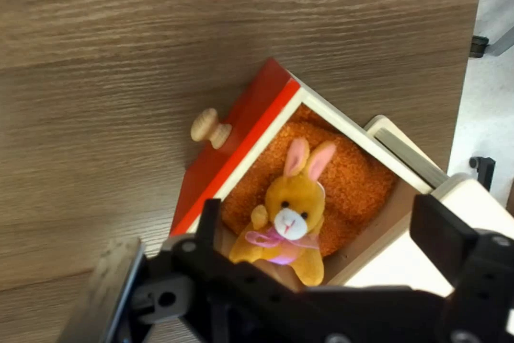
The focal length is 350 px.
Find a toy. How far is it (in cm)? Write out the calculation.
Location: (277, 239)
Edge pixels: (277, 263), (313, 150)
Size in the image = sqrt((313 - 277)**2 + (263 - 150)**2) = 119 px
True size ~ 7.8 cm
Distance = focal length * true size / size in the image = 350 * 7.8 / 119 = 22.9 cm
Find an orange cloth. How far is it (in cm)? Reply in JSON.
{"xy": [358, 180], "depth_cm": 23.1}
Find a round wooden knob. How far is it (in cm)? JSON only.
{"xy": [213, 131], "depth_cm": 24.1}
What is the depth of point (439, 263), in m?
0.139
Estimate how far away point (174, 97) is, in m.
0.273
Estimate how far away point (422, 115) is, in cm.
30.6
